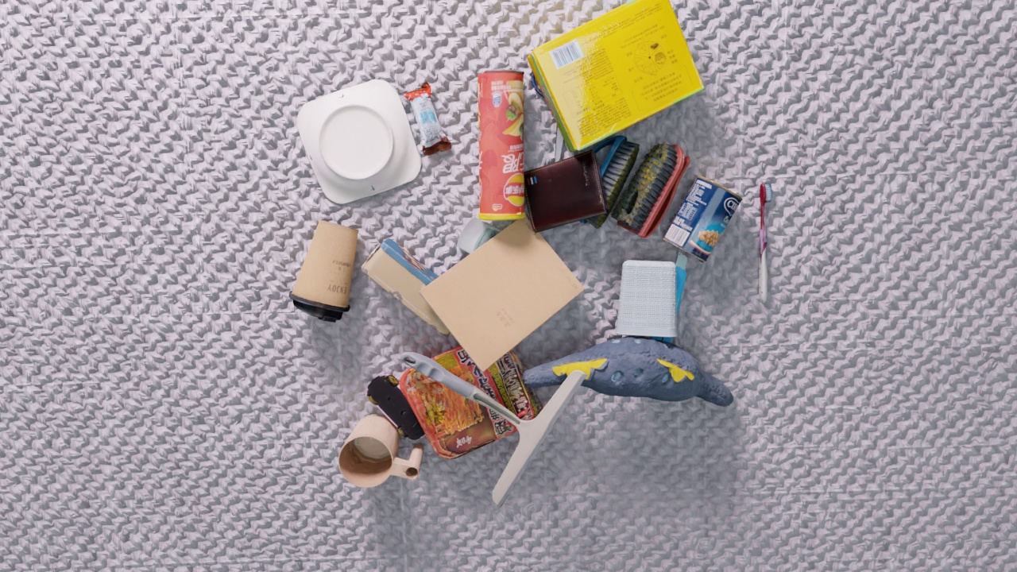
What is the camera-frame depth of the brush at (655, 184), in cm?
110.2
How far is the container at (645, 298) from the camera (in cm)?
110.7
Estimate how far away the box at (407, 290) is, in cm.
110.8
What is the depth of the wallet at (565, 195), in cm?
108.6
